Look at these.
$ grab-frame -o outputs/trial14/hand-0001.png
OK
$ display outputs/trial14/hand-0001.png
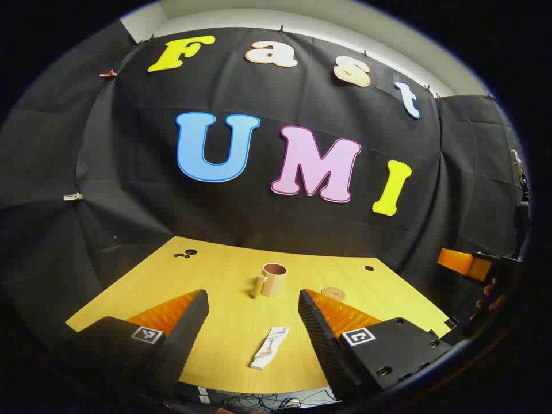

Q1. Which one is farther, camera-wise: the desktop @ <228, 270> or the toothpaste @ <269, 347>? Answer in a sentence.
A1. Comparing how far the desktop @ <228, 270> and the toothpaste @ <269, 347> are from the camera, the farther is the desktop.

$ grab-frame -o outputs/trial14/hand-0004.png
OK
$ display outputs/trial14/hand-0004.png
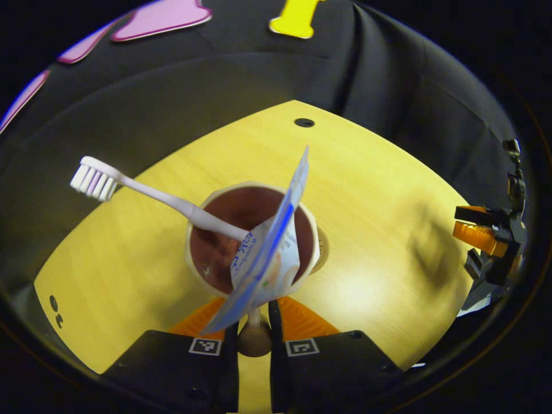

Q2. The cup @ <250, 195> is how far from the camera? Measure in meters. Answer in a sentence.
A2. In this image, the depth of the cup @ <250, 195> is roughly 0.126 m.

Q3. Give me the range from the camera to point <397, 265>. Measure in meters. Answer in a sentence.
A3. The estimated depth of point <397, 265> from the camera is 0.237 m.

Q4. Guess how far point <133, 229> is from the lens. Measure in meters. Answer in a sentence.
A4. The depth at point <133, 229> is 0.246 m.

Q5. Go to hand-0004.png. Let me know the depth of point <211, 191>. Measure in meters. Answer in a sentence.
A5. The distance from the camera to point <211, 191> is 0.297 m.

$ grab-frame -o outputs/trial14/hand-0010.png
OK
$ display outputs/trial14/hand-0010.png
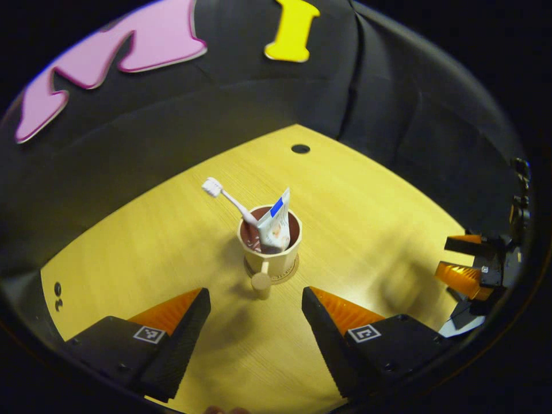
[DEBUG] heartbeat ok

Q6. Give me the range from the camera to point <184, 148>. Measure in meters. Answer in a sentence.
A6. Relative to the camera, point <184, 148> sits at a depth of 0.362 m.

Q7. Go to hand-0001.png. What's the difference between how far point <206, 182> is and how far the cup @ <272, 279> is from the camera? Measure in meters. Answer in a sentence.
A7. The depth gap between the cup @ <272, 279> and the farther point <206, 182> is 0.206 m.

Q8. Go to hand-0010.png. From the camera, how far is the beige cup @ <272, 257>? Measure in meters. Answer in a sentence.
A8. The beige cup @ <272, 257> is at a depth of 0.195 m.

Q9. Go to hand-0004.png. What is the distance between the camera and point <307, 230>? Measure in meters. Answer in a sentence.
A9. The picture puts point <307, 230> at a depth of 0.114 m.

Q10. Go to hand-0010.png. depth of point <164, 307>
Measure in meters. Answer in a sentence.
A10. From where the picture was taken, point <164, 307> is about 0.087 m away.

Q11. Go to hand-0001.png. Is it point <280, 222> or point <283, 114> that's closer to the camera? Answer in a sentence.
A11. Out of point <280, 222> and point <283, 114>, closest to the camera is point <283, 114>.

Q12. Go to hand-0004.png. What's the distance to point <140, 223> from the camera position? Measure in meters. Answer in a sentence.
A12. Point <140, 223> lies at roughly 0.253 m from the camera.

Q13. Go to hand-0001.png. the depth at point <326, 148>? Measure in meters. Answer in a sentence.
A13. The picture puts point <326, 148> at a depth of 0.681 m.

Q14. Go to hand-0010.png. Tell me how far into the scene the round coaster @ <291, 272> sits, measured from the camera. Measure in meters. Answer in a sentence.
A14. The range from the camera to the round coaster @ <291, 272> is 0.284 m.

